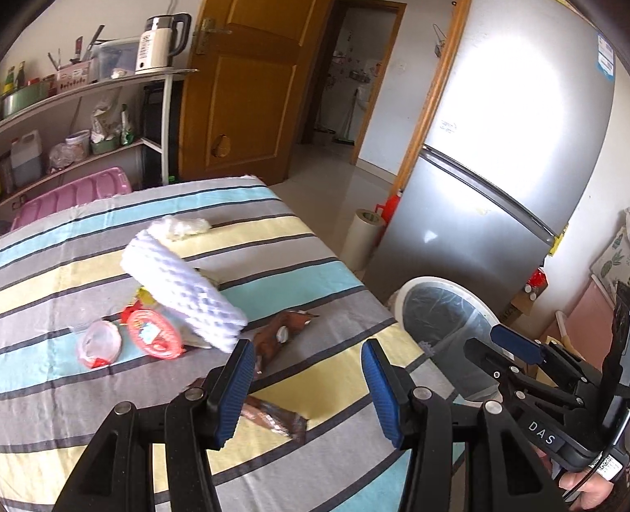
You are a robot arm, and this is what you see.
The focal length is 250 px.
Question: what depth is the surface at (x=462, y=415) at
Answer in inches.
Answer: 2.5

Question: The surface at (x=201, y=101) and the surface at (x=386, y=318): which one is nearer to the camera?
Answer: surface at (x=386, y=318)

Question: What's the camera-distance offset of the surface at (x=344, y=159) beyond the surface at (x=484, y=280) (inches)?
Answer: 77.6

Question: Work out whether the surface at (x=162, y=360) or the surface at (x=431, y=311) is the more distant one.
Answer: surface at (x=431, y=311)

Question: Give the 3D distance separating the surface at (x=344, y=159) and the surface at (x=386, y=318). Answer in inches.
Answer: 103.1

